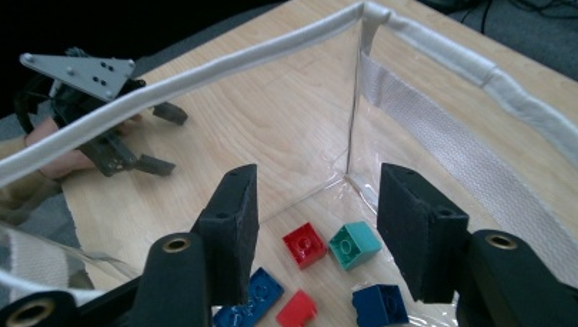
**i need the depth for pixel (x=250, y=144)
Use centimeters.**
39.0 cm

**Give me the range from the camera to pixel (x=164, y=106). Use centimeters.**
39.7 cm

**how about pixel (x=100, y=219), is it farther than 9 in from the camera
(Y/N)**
Y

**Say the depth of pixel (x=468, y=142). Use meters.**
0.181 m

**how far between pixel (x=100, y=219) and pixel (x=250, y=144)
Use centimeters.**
19.2 cm

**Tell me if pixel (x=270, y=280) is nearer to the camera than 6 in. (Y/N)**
N

